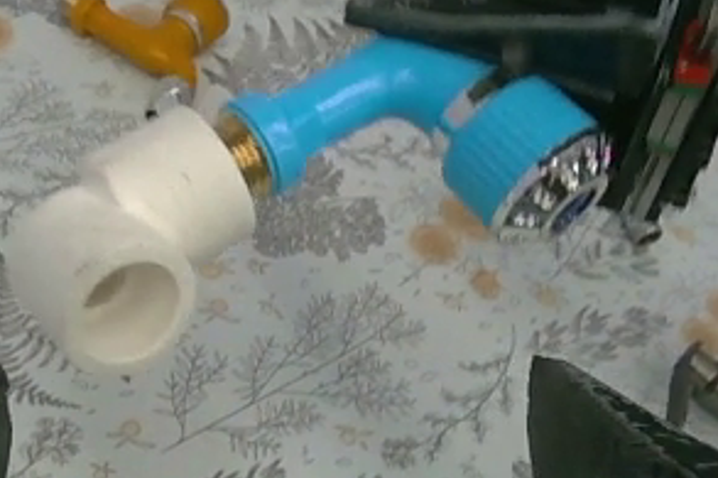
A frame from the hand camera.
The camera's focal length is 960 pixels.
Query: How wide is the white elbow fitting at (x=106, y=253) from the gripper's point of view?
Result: Somewhere near 1.5 inches.
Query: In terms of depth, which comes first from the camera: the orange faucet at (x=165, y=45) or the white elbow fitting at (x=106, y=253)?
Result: It's the white elbow fitting.
